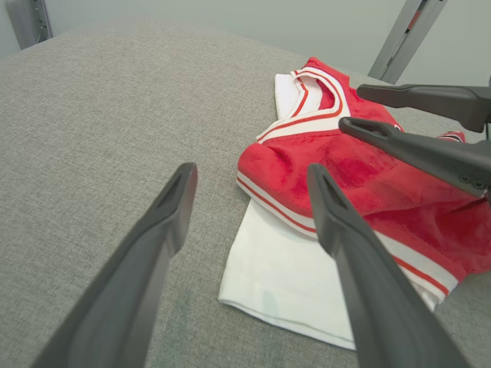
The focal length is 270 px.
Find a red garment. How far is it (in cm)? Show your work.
Position in the image: (449, 240)
Edges: (279, 120), (465, 275)
Span in pixels = √((465 - 279)² + (275 - 120)²) = 242 px
Physical span ≈ 16.5 cm
Depth = focal length × physical span / span in pixels = 270 × 16.5 / 242 = 18.4 cm
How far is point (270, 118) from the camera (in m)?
0.268
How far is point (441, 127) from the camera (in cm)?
32.2
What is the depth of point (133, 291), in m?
0.061
